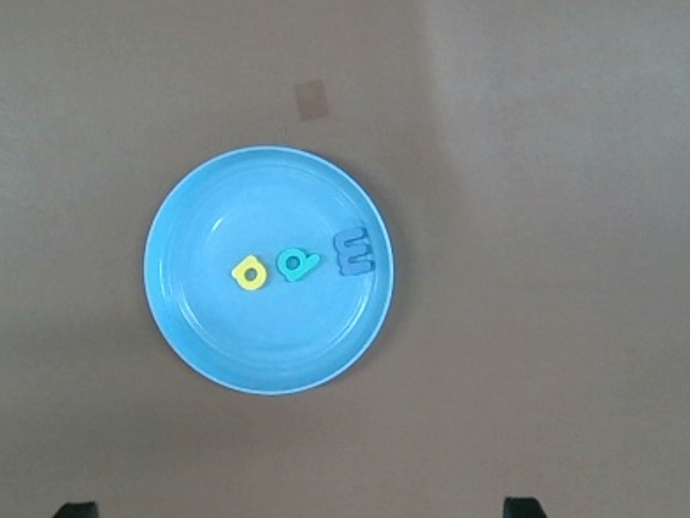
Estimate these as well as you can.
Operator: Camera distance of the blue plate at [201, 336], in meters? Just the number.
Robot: 0.561
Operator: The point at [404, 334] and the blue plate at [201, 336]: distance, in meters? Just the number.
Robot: 0.168
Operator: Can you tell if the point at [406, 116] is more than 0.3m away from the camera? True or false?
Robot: True
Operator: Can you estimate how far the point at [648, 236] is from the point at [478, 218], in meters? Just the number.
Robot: 0.139
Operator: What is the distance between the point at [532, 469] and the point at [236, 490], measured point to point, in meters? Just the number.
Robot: 0.253
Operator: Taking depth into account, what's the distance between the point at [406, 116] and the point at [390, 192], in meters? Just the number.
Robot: 0.062
